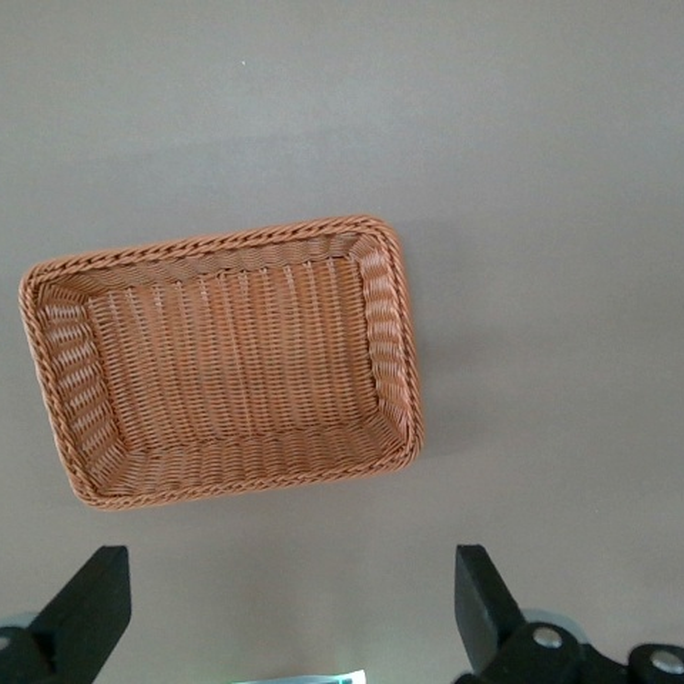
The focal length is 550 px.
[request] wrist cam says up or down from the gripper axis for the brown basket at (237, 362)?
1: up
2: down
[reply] 1
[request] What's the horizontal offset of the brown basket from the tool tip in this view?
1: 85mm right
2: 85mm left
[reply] 2
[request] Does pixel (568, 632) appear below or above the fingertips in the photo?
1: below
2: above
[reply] 1
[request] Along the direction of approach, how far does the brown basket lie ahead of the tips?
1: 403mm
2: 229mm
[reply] 1
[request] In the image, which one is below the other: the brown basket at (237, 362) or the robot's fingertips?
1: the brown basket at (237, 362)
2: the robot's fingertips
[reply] 2
